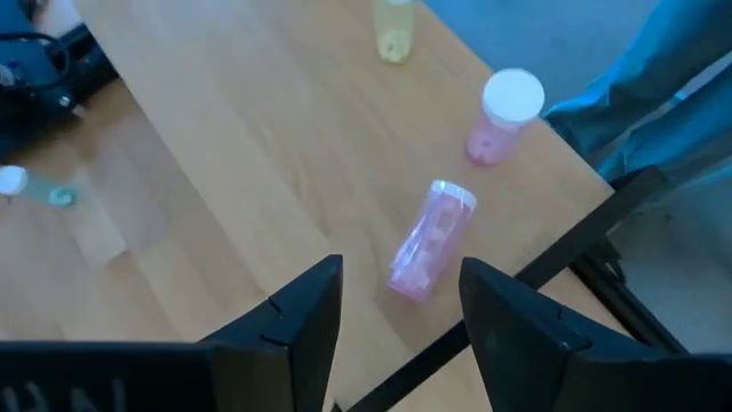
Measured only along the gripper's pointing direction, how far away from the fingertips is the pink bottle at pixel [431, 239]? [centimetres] 9.1 centimeters
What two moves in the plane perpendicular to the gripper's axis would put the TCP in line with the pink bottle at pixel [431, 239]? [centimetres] right: 2.4 centimeters, down: 3.0 centimeters
